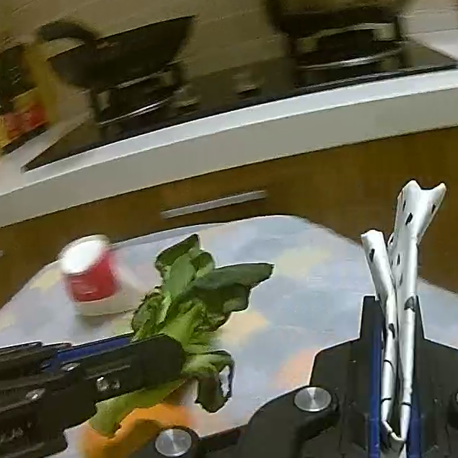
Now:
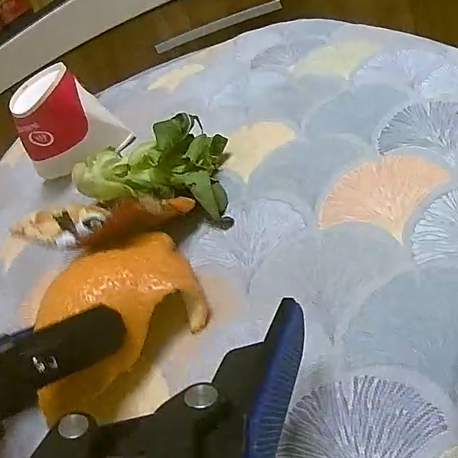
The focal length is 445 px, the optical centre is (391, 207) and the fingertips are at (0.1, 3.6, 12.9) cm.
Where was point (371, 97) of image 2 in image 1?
[318, 300]
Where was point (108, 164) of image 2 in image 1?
[135, 316]
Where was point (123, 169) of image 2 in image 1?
[148, 323]
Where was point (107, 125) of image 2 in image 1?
[132, 289]
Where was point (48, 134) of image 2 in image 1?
[88, 287]
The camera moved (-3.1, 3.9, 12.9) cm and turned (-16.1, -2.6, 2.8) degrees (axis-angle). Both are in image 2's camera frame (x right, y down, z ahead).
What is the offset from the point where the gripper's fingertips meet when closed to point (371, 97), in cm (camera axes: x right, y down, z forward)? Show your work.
Match in image 1: (318, 300)
Lens distortion: too large to triangulate
Depth by eye ≈ 24.4 cm
Right of the camera = (x - centre x) × depth / focal length = (371 - 391) × 24.4 / 445 = -1.1 cm
Down from the camera = (y - centre y) × depth / focal length = (97 - 207) × 24.4 / 445 = -6.0 cm
From the fingertips = (right, down, depth) - fingertips = (-1.1, -6.0, 24.4) - (0.1, 3.6, 12.9) = (-1.2, -9.6, 11.5) cm
Is that point where the fingertips would close? no
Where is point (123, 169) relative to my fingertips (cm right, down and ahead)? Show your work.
Match in image 1: (148, 323)
Lens distortion: too large to triangulate
Depth by eye ≈ 18.7 cm
Right of the camera ≈ -13.0 cm
Down from the camera ≈ -1.8 cm
From the fingertips = (right, down, depth) - fingertips = (-13.0, -1.8, 18.7) - (0.1, 3.6, 12.9) = (-13.1, -5.4, 5.8) cm
Is that point where the fingertips would close? no
